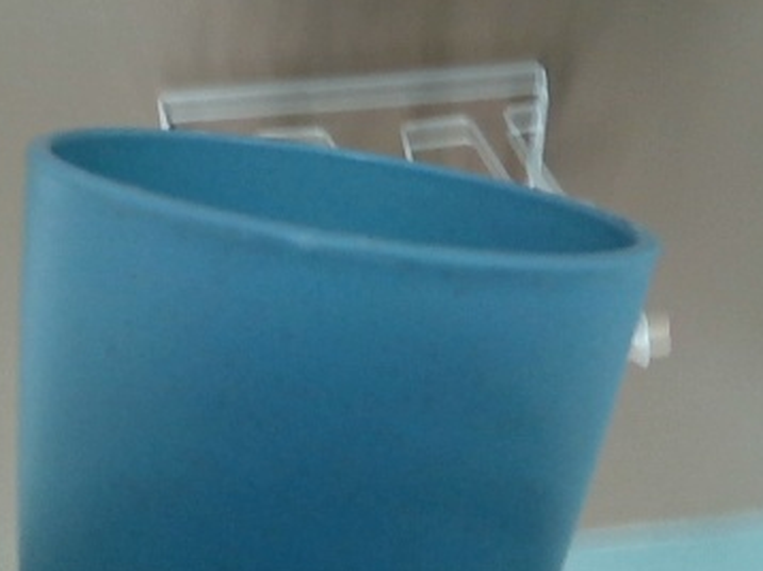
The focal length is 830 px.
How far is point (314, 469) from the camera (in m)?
0.076
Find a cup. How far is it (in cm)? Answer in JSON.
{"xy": [310, 444], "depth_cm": 7.5}
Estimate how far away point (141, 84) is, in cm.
45.6
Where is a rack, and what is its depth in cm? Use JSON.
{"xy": [363, 107], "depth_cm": 48.6}
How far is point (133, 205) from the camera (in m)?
0.073
